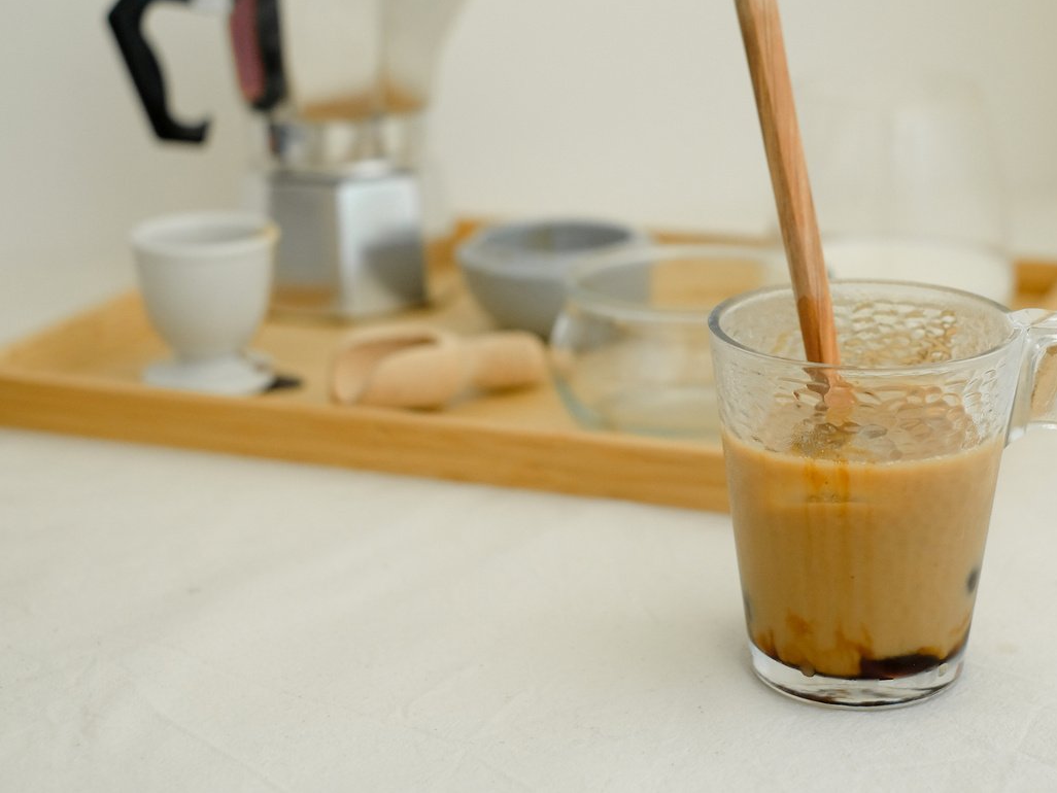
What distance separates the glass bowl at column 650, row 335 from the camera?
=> 29.5 inches
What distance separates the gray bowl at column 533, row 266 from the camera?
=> 33.5 inches
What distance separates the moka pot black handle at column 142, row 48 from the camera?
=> 34.3 inches
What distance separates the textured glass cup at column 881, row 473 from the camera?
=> 21.9 inches
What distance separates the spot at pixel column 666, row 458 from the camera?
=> 27.3 inches
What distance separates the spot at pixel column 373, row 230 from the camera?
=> 35.7 inches
